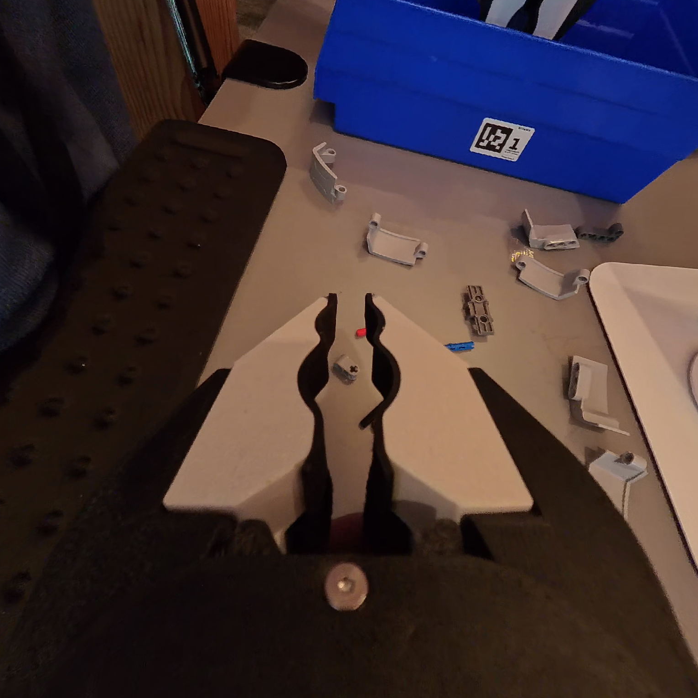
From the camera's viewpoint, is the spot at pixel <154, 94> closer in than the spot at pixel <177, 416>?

No

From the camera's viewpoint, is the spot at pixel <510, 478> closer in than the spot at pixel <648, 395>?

Yes

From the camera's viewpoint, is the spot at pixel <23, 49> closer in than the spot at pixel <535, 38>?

Yes

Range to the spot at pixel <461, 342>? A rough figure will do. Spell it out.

Twenty-three centimetres

